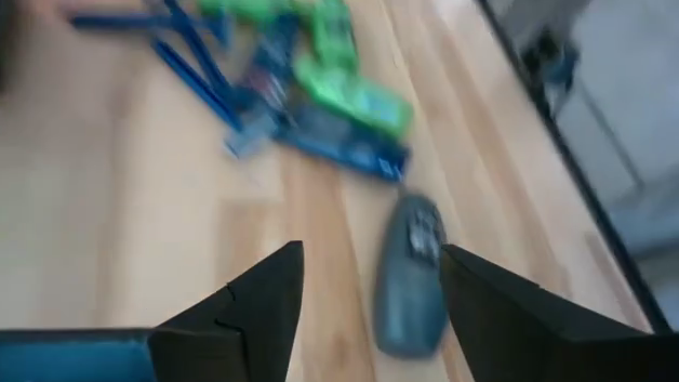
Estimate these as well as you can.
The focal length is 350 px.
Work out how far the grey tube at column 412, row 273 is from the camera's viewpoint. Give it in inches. 8.1 in.
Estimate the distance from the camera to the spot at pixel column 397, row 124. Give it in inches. 10.0 in.
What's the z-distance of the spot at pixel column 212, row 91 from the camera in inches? 8.8 in.
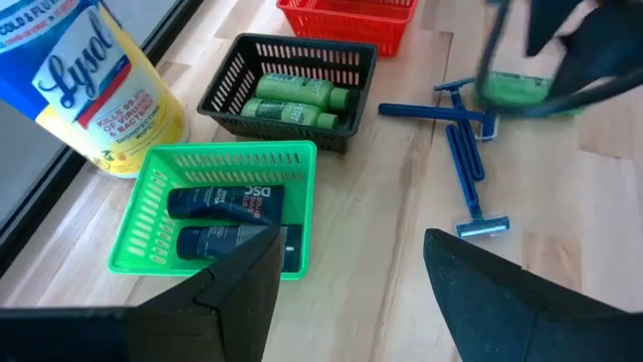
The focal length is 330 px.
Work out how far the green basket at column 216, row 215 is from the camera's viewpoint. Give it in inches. 11.4 in.
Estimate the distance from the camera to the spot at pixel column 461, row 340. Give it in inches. 3.3 in.
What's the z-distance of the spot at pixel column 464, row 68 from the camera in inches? 14.0 in.
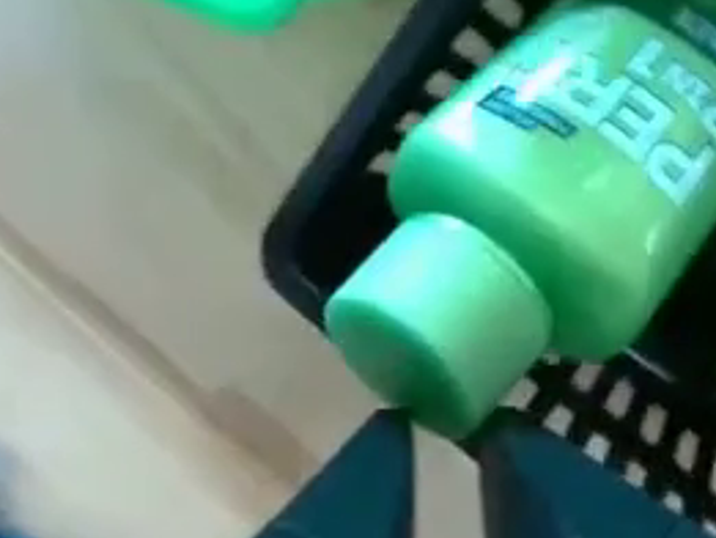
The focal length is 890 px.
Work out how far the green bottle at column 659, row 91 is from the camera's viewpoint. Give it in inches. 4.4 in.
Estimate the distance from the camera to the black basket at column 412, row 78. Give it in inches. 4.9 in.
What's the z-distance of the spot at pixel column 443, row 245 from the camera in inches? 4.0 in.
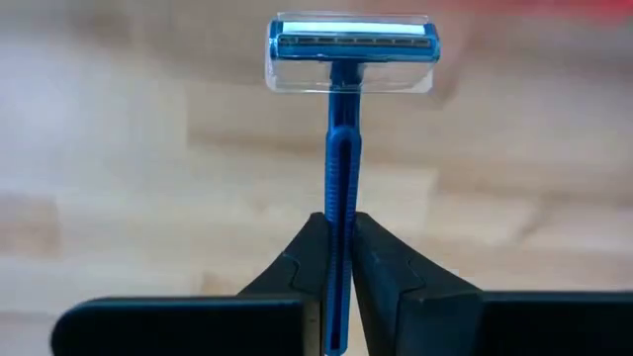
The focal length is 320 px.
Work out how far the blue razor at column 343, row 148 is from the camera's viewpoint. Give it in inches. 3.3 in.
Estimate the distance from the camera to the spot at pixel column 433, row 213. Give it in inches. 8.2 in.
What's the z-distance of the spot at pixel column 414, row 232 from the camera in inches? 8.4 in.
